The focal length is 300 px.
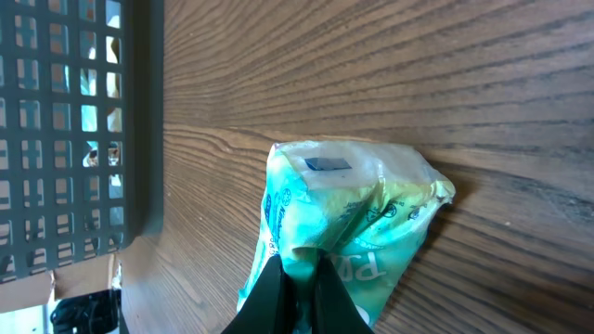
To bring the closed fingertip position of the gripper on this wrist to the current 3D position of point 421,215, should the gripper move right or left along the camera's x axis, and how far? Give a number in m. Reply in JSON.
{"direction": "right", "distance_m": 0.040}

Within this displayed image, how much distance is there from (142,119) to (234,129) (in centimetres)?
18.3

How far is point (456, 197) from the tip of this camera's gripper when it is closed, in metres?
0.06

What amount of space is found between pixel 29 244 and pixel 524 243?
37.6cm

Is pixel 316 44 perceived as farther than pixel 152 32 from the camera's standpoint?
No

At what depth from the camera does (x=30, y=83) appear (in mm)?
269

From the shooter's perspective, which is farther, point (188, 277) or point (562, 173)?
point (188, 277)

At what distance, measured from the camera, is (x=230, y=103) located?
225 millimetres

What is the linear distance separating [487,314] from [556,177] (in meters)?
0.05

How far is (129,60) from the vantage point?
32.6cm

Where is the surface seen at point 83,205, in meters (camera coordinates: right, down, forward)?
(-0.221, 0.039, 0.308)

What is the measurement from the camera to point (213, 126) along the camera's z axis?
0.25 metres

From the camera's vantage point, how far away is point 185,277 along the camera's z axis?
0.32 metres

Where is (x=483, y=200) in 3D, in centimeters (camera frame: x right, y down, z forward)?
(5.8, 1.0, 9.4)

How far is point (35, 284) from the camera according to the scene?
536 millimetres

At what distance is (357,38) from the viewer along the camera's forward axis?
0.13m

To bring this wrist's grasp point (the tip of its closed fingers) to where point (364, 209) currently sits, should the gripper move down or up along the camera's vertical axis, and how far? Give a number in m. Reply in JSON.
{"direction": "up", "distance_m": 0.021}

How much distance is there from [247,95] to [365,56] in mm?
100

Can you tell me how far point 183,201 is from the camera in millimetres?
315

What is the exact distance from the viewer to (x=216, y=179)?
249mm

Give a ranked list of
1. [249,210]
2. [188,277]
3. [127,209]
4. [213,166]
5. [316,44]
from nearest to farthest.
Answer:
[316,44] → [249,210] → [213,166] → [188,277] → [127,209]

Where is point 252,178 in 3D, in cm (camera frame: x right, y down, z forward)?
(-3.0, 0.7, 20.3)

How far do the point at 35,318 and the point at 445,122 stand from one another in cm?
374.6

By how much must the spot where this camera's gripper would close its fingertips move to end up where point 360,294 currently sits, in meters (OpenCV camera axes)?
(0.022, 0.010, 0.008)

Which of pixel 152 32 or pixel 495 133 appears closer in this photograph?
pixel 495 133

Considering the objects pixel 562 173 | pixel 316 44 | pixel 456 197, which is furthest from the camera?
pixel 316 44

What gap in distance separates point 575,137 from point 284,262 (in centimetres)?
8.1
